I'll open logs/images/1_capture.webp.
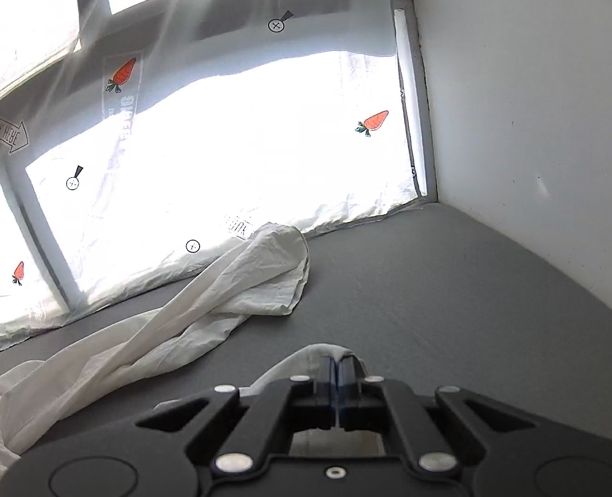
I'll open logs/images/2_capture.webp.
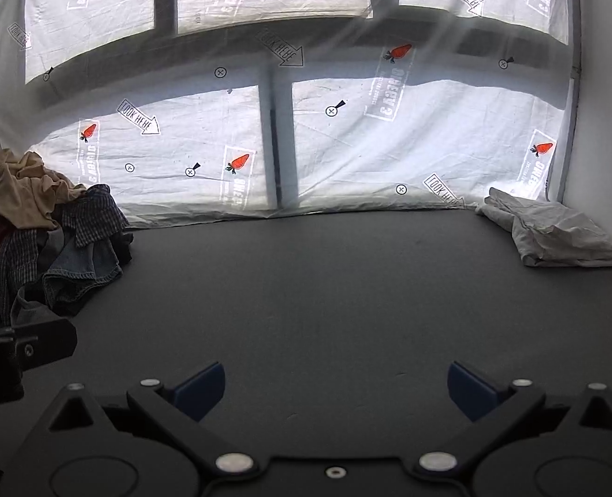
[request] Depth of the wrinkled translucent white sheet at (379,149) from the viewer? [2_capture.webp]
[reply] 33.5in
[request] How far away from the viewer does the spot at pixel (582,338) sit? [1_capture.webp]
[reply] 12.0in
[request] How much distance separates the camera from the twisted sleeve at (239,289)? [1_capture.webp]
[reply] 21.0in
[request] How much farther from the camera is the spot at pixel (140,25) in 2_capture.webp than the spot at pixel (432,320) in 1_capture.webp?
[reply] 11.0in
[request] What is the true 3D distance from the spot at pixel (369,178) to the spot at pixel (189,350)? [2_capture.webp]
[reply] 24.8in
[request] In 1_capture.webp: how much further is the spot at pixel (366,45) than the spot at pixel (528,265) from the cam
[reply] 4.5in
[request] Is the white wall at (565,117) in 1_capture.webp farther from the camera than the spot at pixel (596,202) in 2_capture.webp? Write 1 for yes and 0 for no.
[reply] 0
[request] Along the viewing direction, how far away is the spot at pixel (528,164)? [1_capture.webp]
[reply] 16.7in
